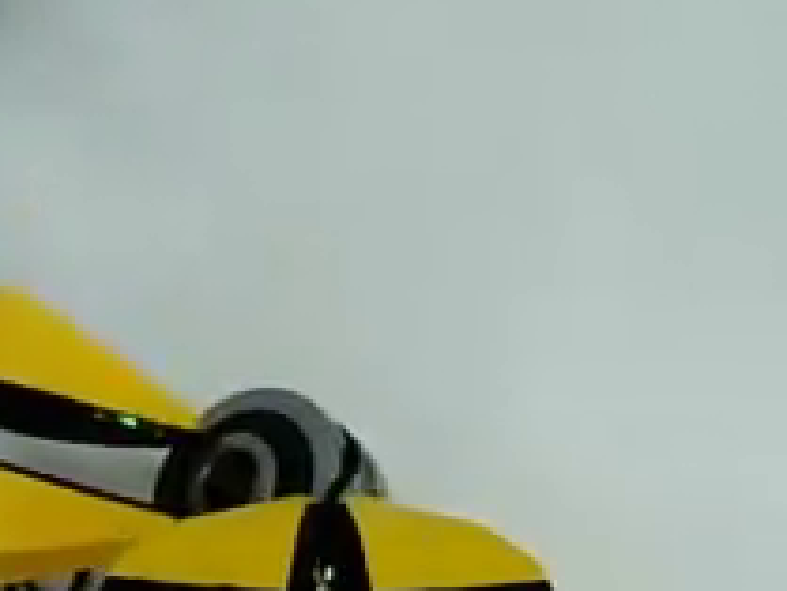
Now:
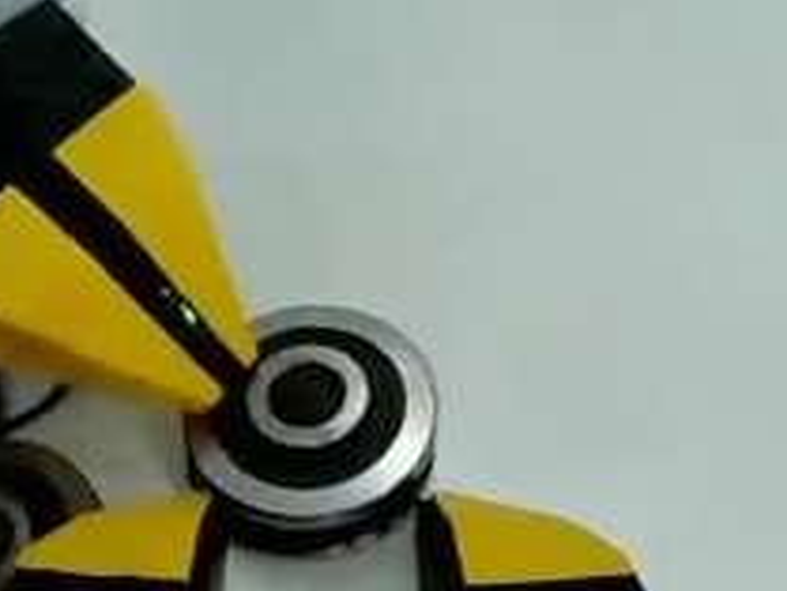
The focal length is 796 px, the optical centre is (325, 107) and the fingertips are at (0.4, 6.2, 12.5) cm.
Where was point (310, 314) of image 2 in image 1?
[219, 410]
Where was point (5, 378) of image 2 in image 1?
[41, 586]
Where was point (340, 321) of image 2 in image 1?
[242, 404]
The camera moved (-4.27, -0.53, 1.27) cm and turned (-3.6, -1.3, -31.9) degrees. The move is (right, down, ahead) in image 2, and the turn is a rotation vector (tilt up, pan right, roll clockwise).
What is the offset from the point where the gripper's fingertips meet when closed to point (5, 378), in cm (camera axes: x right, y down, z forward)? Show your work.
Match in image 1: (41, 586)
Lens distortion: too large to triangulate
Estimated depth ≈ 14.9 cm
Right of the camera ≈ -6.6 cm
Down from the camera ≈ 5.6 cm
From the fingertips = (right, down, depth) − fingertips = (-6.6, 5.6, 14.9) − (0.4, 6.2, 12.5) = (-7.0, -0.6, 2.4) cm
Between the fingers? no
